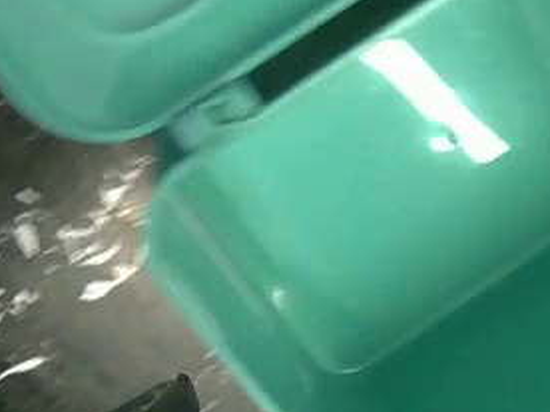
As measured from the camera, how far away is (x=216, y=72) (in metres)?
0.196

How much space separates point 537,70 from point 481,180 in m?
0.052

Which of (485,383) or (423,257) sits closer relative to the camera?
(485,383)

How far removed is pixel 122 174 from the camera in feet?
1.037

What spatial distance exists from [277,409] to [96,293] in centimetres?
14.0

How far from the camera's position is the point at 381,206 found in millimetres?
334

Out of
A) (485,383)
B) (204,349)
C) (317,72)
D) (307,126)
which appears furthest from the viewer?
(204,349)

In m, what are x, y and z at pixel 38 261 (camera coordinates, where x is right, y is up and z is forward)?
(-0.091, -0.023, 0.320)

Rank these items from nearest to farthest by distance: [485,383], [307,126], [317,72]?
[317,72] → [485,383] → [307,126]

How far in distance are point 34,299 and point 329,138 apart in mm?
134

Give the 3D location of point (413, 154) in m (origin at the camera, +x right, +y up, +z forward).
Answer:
(0.059, 0.022, 0.330)

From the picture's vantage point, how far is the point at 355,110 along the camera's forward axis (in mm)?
321

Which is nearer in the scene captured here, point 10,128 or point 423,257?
point 10,128

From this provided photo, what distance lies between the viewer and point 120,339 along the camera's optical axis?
1.097ft

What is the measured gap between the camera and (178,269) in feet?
0.666

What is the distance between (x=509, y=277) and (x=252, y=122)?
19.8 cm

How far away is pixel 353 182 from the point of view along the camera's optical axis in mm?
329

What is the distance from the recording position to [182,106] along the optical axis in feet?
0.632

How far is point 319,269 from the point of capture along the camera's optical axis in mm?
337

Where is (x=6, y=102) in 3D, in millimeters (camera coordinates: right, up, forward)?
(-95, 36, 303)

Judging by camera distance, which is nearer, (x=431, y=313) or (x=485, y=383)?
(x=485, y=383)

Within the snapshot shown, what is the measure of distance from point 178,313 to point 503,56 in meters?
0.173

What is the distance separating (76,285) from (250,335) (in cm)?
10.6
